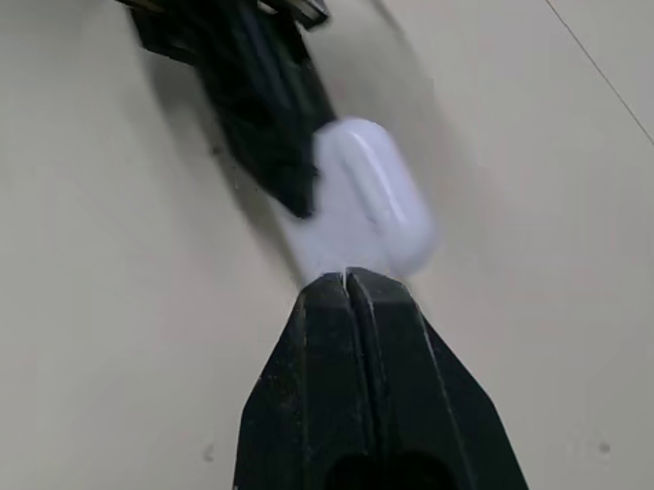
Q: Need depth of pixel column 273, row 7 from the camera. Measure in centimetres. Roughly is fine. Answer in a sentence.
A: From the lens, pixel column 273, row 7 is about 15 centimetres away.
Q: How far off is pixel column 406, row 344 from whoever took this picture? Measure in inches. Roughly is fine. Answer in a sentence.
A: Pixel column 406, row 344 sits 3 inches from the camera.
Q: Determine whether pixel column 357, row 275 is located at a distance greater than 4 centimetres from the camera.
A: Yes
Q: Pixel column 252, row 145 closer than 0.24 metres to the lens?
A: Yes
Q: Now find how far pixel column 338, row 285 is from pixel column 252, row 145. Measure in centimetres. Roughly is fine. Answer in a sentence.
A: The distance separating pixel column 252, row 145 and pixel column 338, row 285 is roughly 8 centimetres.
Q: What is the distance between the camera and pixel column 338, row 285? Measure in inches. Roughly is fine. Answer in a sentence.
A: Along the camera's viewing axis, pixel column 338, row 285 is 3 inches out.
